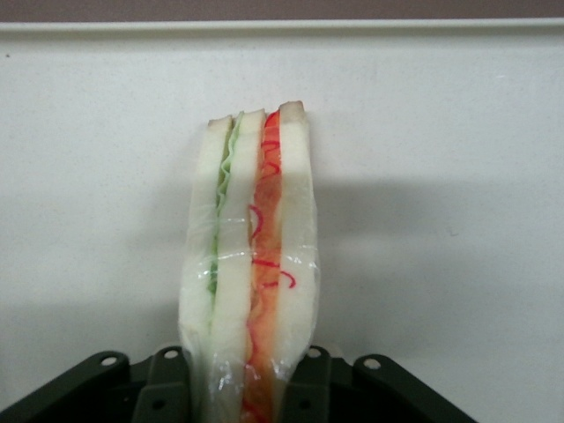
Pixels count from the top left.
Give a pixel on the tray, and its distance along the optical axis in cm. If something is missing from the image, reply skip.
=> (441, 176), 18.8 cm
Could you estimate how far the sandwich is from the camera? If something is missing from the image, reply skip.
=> 11.7 cm
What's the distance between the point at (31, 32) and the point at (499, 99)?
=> 23.8 cm
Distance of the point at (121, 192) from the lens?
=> 17.9 cm
